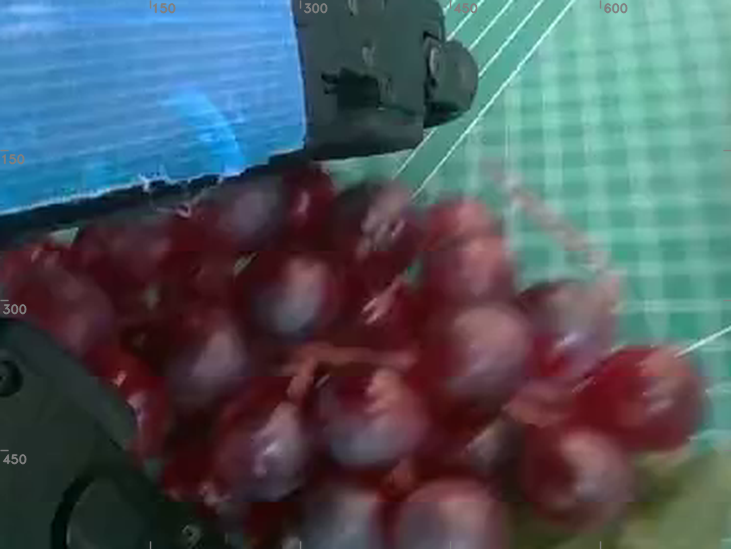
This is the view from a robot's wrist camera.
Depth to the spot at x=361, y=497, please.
4.2 inches

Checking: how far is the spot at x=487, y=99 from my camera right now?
8.9 inches

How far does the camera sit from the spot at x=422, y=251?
4.8 inches

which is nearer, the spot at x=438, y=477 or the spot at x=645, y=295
The spot at x=438, y=477

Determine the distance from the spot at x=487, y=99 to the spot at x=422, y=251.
4.5 inches

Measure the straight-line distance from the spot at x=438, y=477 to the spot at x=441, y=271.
1.2 inches

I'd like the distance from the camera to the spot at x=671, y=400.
4.1 inches

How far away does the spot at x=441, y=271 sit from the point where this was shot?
4.6 inches

